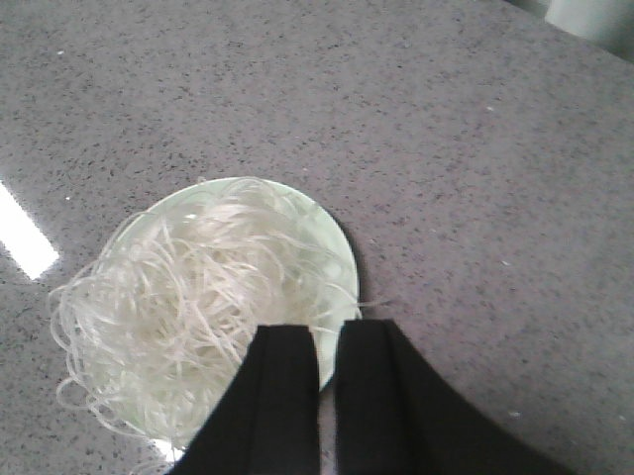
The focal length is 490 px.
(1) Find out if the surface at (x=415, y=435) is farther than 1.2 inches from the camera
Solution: Yes.
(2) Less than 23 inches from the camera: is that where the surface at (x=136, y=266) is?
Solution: Yes.
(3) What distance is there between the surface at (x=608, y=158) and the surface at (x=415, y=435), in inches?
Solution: They're about 13.9 inches apart.
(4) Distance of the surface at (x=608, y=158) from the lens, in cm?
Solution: Estimated at 35.4 centimeters.
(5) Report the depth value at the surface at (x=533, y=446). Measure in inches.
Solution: Approximately 11.2 inches.
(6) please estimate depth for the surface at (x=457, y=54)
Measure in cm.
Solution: 40.8 centimeters.
